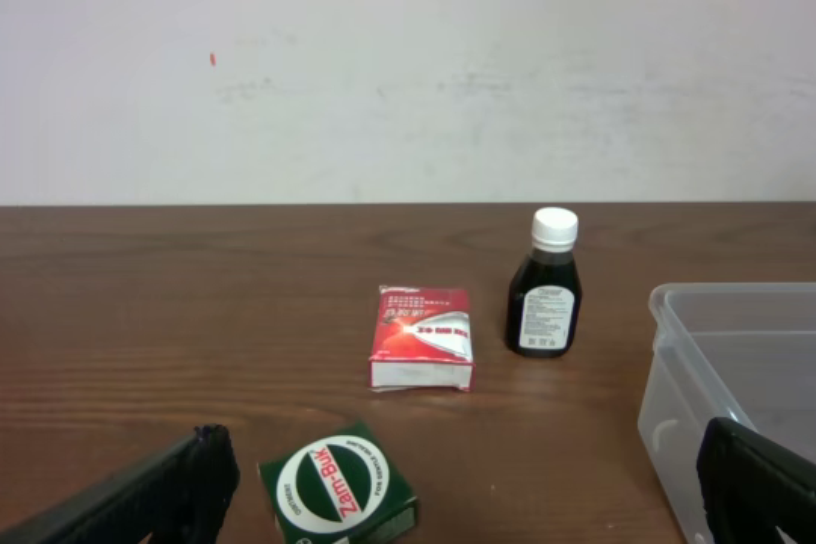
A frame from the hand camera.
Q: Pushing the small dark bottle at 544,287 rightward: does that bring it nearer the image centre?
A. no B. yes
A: A
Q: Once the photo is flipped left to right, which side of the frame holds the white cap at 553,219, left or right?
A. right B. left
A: B
